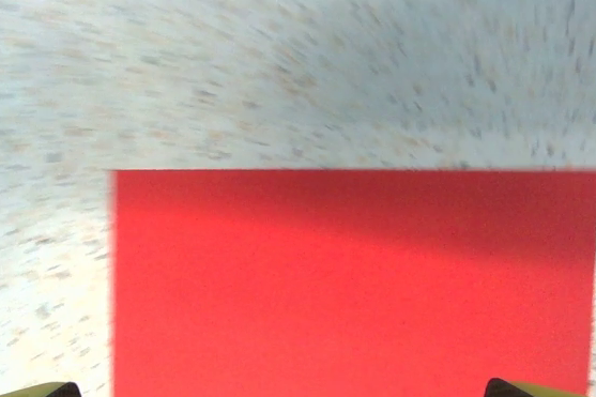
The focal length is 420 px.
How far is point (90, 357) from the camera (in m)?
0.19
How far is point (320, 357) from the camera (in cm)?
17.4
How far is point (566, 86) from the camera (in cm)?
15.3
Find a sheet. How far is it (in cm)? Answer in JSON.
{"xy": [352, 330], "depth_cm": 17.1}
